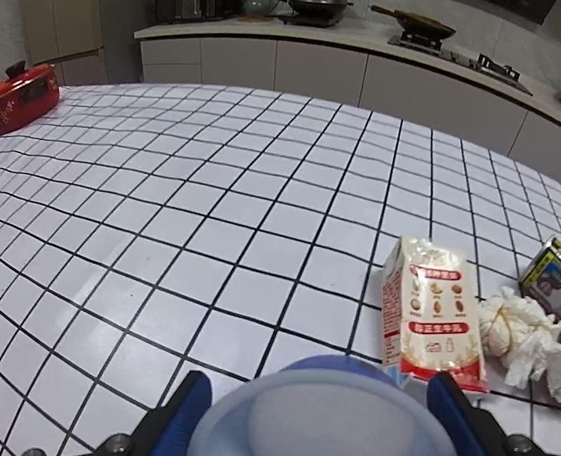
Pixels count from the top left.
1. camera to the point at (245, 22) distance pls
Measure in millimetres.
The camera is 1523 millimetres from the point at (245, 22).
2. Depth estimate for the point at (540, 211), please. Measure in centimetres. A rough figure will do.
About 33 centimetres from the camera.
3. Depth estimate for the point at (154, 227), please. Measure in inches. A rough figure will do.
It's about 10 inches away.
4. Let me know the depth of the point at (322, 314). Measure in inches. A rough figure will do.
8 inches from the camera.
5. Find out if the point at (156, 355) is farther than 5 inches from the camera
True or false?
True
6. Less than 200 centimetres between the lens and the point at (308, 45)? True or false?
True
